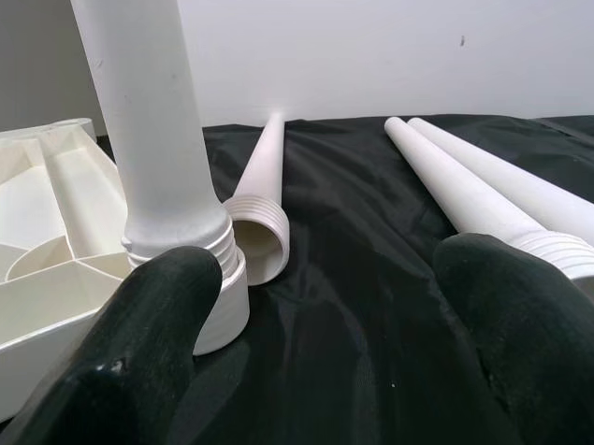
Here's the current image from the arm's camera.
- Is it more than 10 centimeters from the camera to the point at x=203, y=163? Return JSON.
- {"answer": true}
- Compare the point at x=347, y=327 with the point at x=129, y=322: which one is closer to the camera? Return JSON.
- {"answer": "point at x=129, y=322"}
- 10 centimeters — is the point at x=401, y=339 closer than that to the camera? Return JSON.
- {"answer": false}
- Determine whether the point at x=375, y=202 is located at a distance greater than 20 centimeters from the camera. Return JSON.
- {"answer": true}
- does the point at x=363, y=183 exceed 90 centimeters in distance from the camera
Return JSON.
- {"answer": false}
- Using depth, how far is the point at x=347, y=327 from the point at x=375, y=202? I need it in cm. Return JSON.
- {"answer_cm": 17.4}
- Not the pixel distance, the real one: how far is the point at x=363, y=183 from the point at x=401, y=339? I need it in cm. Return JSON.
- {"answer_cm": 22.6}
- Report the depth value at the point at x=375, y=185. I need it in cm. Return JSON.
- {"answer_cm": 38.5}
